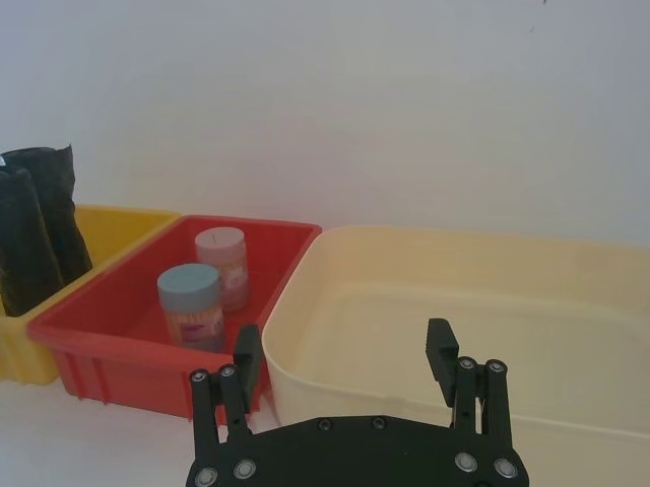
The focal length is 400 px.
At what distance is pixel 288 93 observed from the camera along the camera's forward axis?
47.4 cm

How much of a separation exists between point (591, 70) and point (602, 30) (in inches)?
1.28

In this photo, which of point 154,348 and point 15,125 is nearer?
point 154,348

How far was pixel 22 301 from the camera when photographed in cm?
36.5

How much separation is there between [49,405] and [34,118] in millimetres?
473

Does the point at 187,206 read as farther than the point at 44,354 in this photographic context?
Yes

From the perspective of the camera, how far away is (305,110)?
0.479 meters

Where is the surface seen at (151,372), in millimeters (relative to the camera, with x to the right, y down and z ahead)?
(-118, 90, 277)

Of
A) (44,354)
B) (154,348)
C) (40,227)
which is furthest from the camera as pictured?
(40,227)

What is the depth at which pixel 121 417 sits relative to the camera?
0.294 metres

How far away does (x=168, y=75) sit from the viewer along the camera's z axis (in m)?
0.511

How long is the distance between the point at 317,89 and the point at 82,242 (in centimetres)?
32.1

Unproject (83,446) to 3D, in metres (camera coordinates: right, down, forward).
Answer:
(-0.166, 0.142, 0.276)

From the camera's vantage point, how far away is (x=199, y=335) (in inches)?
12.55

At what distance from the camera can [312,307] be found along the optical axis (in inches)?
15.63

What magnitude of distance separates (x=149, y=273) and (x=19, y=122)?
15.40 inches

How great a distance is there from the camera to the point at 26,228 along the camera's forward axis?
35.3cm
